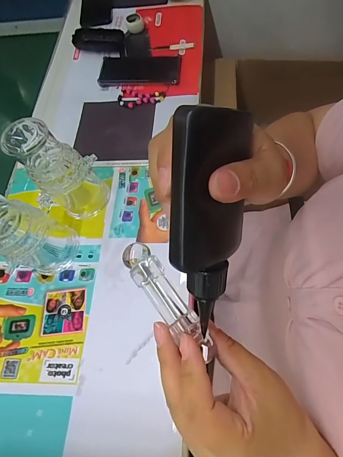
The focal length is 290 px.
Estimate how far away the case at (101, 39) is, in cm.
63.9
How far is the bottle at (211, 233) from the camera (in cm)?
17.2
